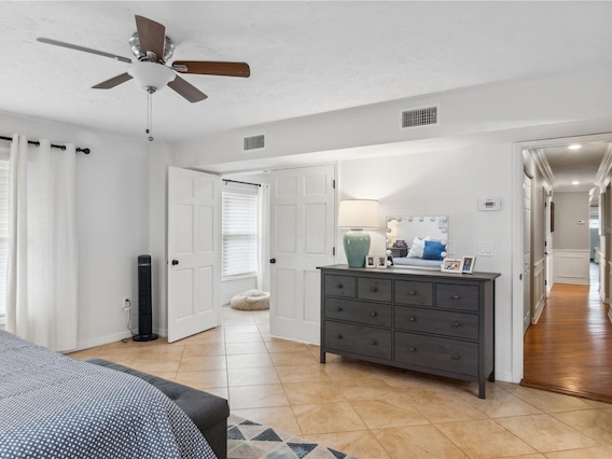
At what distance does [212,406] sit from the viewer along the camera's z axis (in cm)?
185

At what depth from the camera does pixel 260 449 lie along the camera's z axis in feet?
7.64

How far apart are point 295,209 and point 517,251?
2.32 metres

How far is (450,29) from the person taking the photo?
7.17ft

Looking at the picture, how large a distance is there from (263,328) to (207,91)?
3.21 meters

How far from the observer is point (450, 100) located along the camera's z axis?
10.5 feet

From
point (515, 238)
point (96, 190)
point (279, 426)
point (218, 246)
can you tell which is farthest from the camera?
point (218, 246)

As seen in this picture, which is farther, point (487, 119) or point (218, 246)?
point (218, 246)

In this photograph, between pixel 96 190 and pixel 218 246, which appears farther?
pixel 218 246

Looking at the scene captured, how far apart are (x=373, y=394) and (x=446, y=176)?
207 centimetres

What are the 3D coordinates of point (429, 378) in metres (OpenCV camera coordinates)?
(1.08, 1.31, 3.49)

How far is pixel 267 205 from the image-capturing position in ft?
24.1

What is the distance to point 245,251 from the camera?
7.22 meters

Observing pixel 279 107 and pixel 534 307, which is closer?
pixel 279 107

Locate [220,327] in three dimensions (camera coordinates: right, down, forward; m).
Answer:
(-1.14, 1.30, 5.25)

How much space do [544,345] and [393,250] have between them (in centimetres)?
214

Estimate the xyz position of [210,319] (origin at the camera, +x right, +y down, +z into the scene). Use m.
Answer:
(-1.24, 1.17, 5.11)

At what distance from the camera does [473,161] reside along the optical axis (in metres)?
3.62

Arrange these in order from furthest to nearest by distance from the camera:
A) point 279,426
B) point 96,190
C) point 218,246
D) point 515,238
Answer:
point 218,246 > point 96,190 > point 515,238 > point 279,426

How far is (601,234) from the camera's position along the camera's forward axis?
642cm

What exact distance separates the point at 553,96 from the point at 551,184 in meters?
5.94

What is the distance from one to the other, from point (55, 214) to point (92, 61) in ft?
6.62

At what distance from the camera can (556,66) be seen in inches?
105
